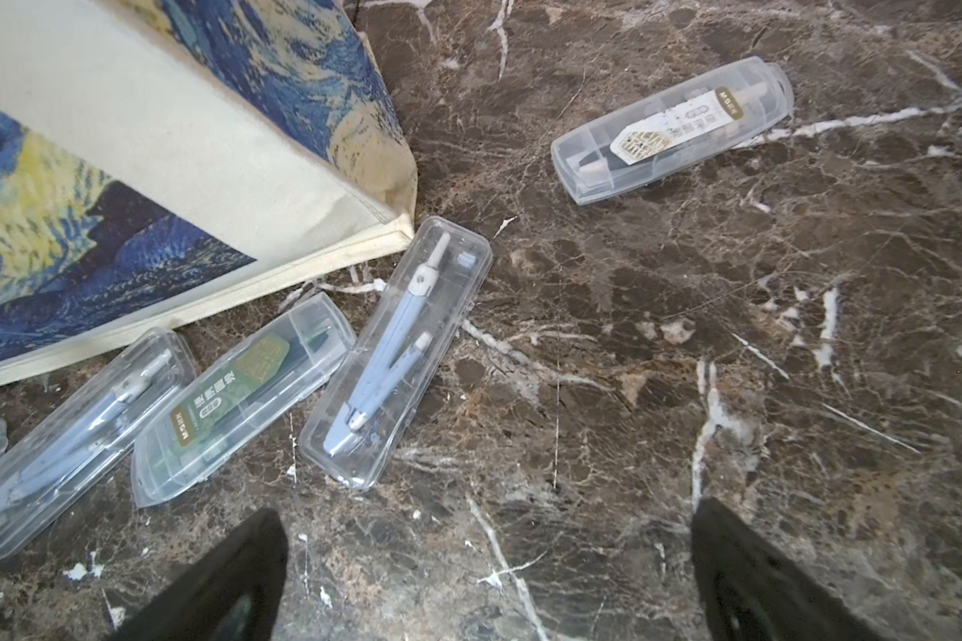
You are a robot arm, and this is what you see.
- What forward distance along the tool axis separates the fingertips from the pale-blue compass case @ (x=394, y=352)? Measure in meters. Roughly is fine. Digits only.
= 0.12
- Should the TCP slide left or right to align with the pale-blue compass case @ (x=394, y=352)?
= left
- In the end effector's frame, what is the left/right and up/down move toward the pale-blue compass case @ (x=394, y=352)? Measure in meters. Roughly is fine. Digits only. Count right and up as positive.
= -0.05, -0.04
